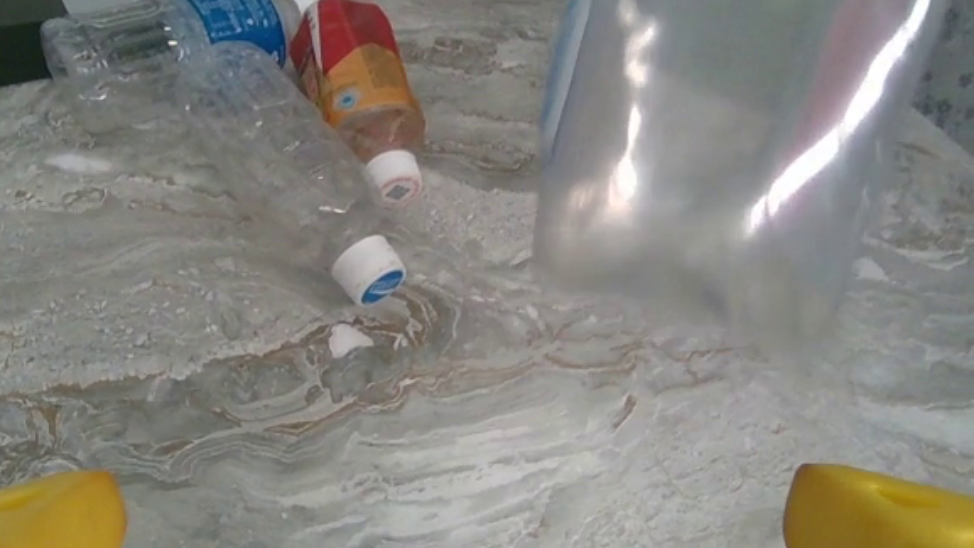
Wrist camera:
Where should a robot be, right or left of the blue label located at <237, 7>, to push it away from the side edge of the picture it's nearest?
left

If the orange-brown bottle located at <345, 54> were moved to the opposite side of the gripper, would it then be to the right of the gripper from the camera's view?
yes

